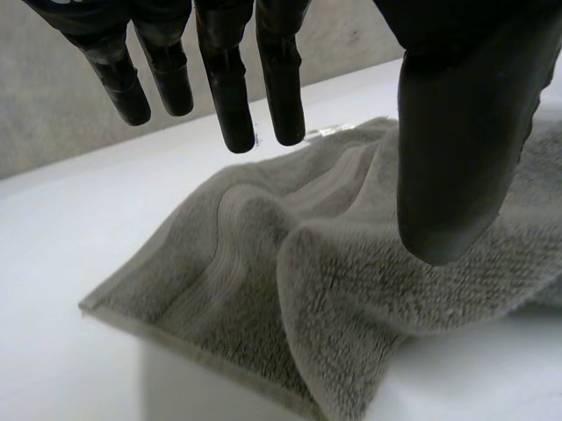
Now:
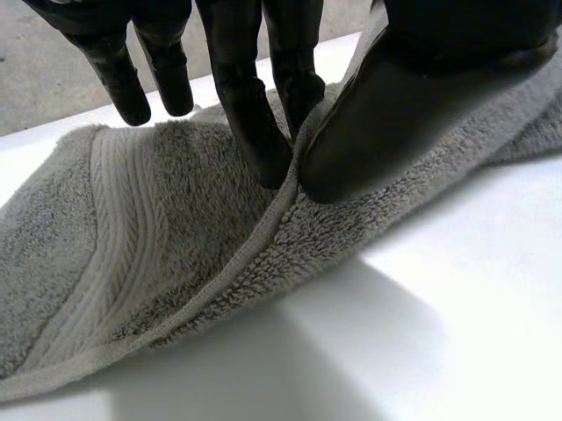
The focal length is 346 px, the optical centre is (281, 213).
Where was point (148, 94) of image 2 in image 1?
[259, 101]
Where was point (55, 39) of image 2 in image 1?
[193, 56]
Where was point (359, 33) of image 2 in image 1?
hidden
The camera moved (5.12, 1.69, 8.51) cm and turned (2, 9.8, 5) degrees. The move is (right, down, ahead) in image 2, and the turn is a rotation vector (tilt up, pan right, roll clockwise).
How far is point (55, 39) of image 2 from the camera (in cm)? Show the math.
Same point in image 1: (193, 56)
Lens distortion: small
Without the rotation = (193, 56) rotated by (-2, -9.8, -5) degrees = (115, 72)
Shift in x = 115 - 55 = 60 px
Pixels from centre = 115 - 281 = -166 px
Depth = (focal length * move right - pixels from centre * move ahead) / shift = (346 * 5.12 - (-166) * 8.51) / 60 = (1771.52 - (-1412.66)) / 60 = 3184.18 / 60 = 53.1 cm
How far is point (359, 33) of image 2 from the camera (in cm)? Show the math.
Same point in image 1: hidden, so can't triangulate
Depth ≈ 78.5 cm
